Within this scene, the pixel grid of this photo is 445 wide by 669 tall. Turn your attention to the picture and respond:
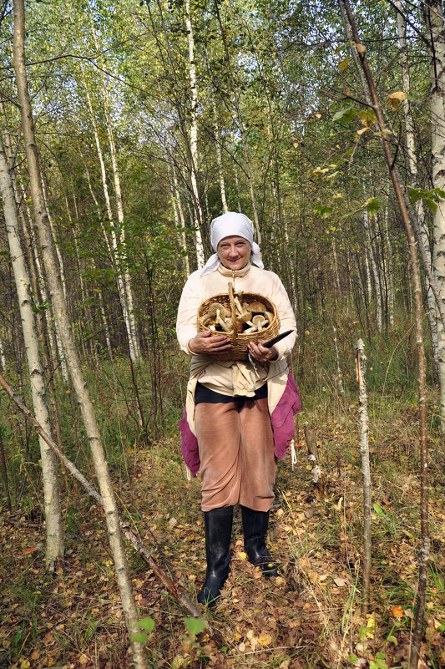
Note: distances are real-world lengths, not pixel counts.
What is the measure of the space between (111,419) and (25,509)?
1845 mm

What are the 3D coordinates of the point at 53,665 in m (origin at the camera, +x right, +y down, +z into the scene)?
(-0.88, 1.72, 2.15)

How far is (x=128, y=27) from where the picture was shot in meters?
10.7

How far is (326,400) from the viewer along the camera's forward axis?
5152 millimetres

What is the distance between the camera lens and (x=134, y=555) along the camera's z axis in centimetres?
294

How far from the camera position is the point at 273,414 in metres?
2.43

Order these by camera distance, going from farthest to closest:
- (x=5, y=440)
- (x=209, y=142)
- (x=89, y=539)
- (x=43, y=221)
(x=209, y=142) > (x=5, y=440) > (x=89, y=539) > (x=43, y=221)

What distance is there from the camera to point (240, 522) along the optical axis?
326cm

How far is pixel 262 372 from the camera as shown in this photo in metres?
2.46

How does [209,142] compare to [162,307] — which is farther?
[209,142]

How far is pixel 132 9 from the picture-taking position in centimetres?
1191

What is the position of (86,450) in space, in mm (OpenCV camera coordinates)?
(-1510, 1288, 4578)

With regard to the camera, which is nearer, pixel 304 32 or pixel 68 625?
pixel 68 625

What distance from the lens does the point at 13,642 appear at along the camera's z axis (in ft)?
7.75

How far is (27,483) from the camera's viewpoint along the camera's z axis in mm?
4273

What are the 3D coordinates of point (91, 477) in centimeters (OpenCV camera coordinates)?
(-130, 142, 409)

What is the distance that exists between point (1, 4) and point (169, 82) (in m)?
3.30

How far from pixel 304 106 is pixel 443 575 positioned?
4.59m

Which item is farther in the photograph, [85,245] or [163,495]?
[85,245]

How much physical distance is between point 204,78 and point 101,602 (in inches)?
210

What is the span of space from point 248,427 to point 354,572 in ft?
3.40

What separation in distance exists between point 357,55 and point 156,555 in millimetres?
3197

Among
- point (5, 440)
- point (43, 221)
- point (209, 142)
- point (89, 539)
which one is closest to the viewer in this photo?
point (43, 221)
